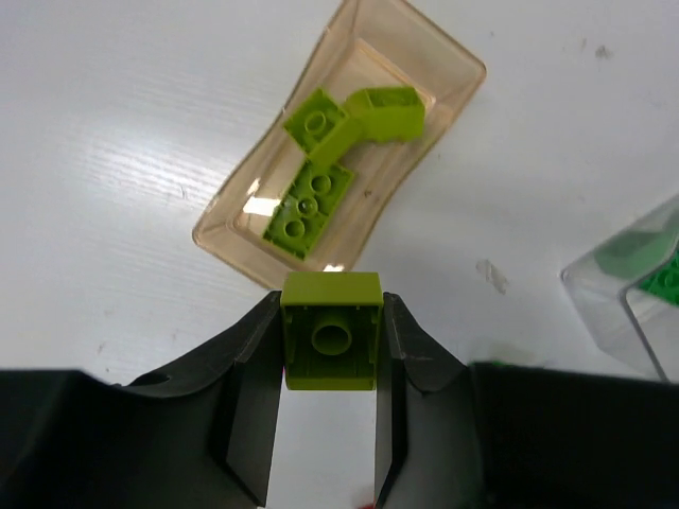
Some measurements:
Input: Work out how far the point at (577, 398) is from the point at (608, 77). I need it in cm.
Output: 32.8 cm
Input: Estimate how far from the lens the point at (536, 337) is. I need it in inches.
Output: 12.1 in
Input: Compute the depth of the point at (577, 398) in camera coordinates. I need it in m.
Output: 0.033 m
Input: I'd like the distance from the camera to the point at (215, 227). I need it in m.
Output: 0.277 m
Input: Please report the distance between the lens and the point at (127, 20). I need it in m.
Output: 0.255 m
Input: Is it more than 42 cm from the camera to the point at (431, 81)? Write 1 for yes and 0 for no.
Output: 0
